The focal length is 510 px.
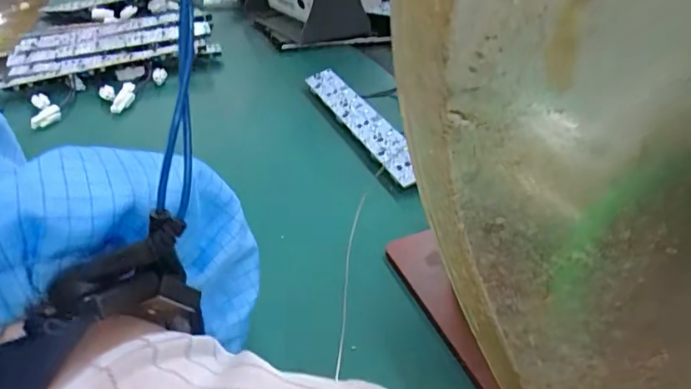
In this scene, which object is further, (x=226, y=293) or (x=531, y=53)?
(x=226, y=293)

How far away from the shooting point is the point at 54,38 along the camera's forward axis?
1.824 ft

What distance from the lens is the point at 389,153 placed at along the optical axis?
33.0 cm

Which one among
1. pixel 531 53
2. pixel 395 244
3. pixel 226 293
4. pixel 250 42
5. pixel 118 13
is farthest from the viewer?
pixel 118 13

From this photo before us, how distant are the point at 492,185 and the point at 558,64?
0.032 meters

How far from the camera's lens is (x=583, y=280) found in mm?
128

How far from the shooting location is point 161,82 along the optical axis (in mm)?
481

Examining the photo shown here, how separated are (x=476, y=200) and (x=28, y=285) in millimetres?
111

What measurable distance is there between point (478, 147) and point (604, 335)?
0.063m

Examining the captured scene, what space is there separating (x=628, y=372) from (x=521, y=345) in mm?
27

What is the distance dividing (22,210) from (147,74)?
0.392 metres

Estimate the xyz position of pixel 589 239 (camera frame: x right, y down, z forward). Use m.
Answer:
(0.060, 0.011, 0.125)

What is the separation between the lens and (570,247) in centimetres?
12.6

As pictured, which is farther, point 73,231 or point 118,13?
point 118,13

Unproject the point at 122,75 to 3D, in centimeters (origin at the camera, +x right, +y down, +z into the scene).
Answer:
(-21.1, -11.3, 48.2)

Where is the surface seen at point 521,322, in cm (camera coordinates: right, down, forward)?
(4.6, 3.4, 13.4)

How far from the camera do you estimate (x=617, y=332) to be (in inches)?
5.10

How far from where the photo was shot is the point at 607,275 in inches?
5.01

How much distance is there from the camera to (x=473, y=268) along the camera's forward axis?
0.132 meters

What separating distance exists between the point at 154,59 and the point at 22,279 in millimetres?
409

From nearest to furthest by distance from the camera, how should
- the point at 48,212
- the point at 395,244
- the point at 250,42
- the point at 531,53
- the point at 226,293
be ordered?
the point at 531,53 < the point at 48,212 < the point at 226,293 < the point at 395,244 < the point at 250,42

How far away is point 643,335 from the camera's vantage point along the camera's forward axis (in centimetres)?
12.8

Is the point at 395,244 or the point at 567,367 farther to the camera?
the point at 395,244
